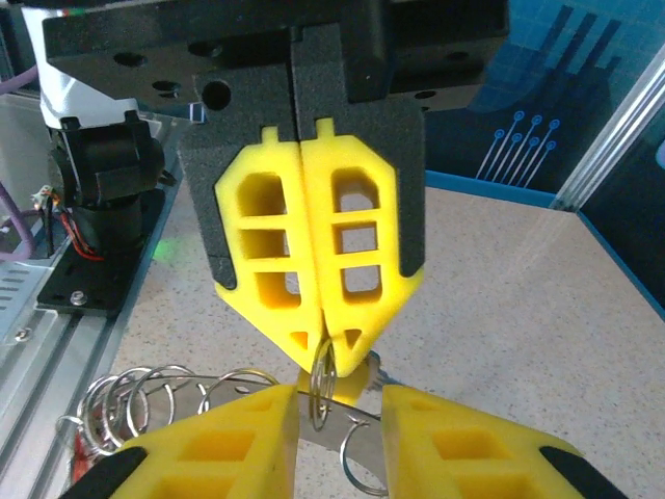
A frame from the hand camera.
the surface at (123,347) depth estimate (metres) = 0.359
Euclidean the surface at (53,332)–the rail @ (42,364) (metres) = 0.032
the surface at (53,332) camera distance (metres) = 0.354
the rail @ (42,364) distance from viewpoint (metres) = 0.331
estimated depth of the surface at (317,194) (metres) = 0.089
the surface at (347,373) compared to the surface at (547,314), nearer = surface at (347,373)
the surface at (225,138) distance from viewpoint (metres) = 0.087
